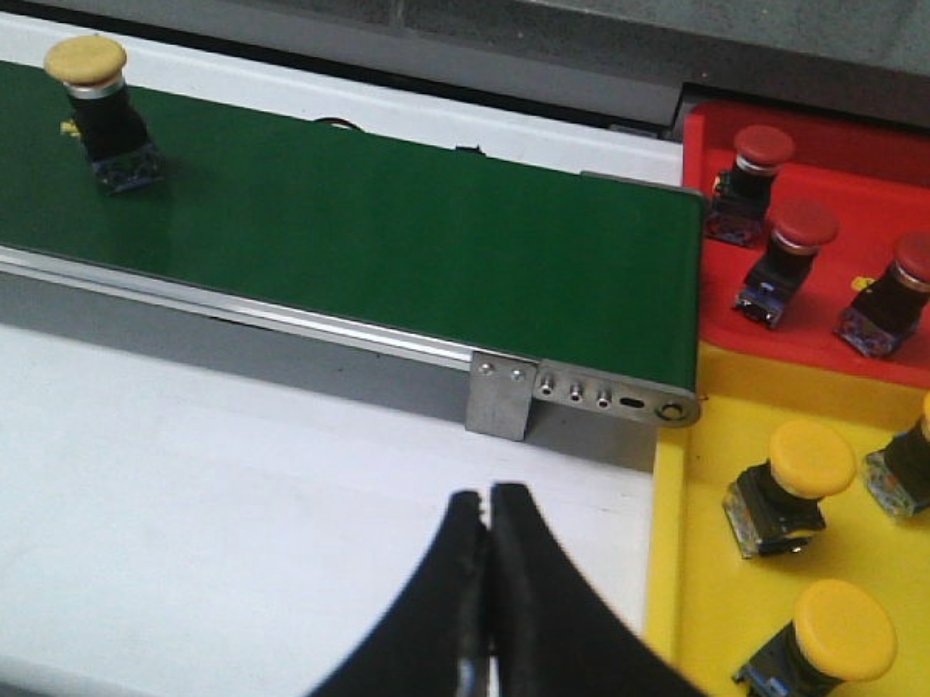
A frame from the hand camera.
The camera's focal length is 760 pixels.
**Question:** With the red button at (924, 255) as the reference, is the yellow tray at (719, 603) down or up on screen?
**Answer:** down

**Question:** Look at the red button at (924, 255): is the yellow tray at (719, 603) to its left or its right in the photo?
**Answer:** left

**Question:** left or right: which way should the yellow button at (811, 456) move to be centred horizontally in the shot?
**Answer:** left

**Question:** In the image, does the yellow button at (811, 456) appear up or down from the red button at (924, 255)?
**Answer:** down

